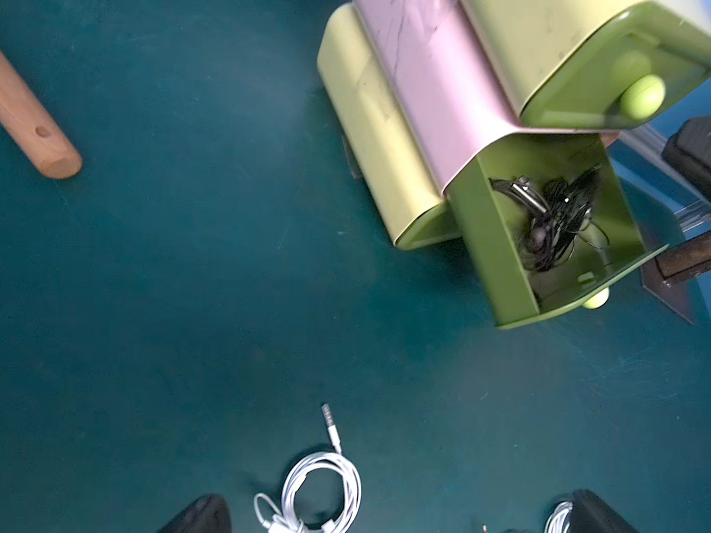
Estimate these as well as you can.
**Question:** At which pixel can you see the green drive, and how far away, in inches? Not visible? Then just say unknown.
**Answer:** unknown

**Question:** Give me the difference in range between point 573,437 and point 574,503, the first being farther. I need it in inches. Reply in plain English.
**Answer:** The depth gap between point 574,503 and the farther point 573,437 is 9.5 in.

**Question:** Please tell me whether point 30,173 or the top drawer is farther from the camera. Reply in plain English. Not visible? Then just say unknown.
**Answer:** Between point 30,173 and the top drawer, the one lying at greater depth is point 30,173.

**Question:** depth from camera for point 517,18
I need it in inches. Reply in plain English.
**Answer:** Point 517,18 has a depth from the camera of 7.1 in.

